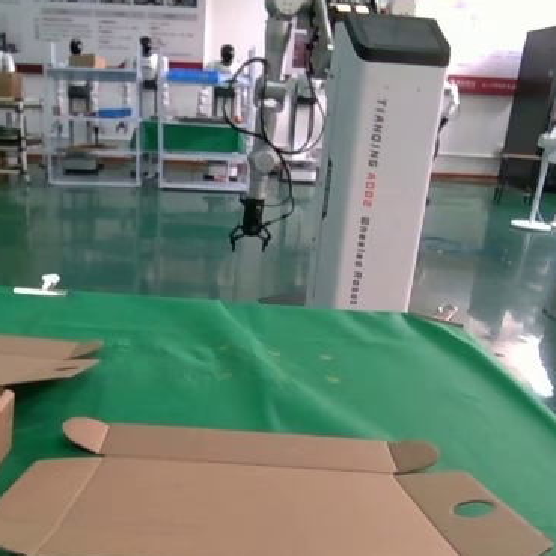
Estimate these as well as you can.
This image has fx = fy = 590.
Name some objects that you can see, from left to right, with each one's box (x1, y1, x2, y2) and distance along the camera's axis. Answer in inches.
- metal shelf rack: [44, 50, 143, 188], 208.3 in
- white humanoid robot: [56, 39, 99, 175], 205.9 in
- white humanoid robot: [122, 36, 170, 119], 207.0 in
- white humanoid robot: [197, 44, 247, 122], 205.4 in

